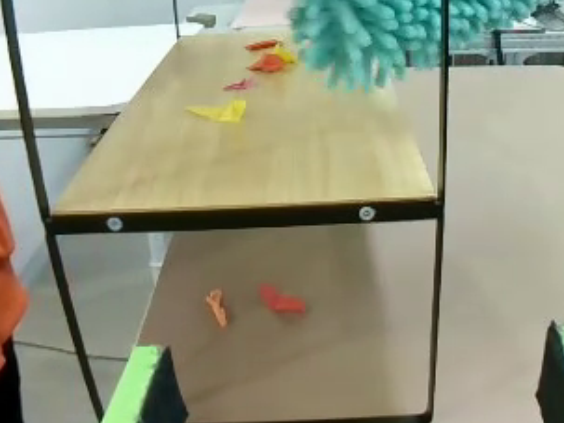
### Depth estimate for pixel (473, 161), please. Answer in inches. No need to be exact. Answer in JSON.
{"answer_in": 29}

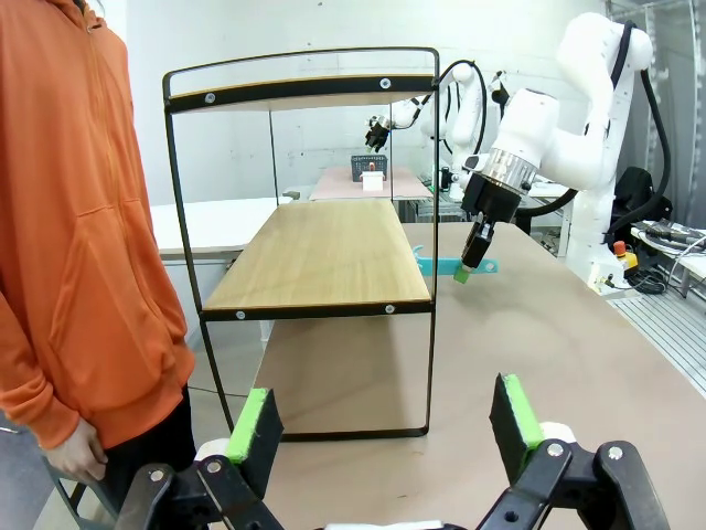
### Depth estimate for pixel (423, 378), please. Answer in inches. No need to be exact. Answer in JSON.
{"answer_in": 19}

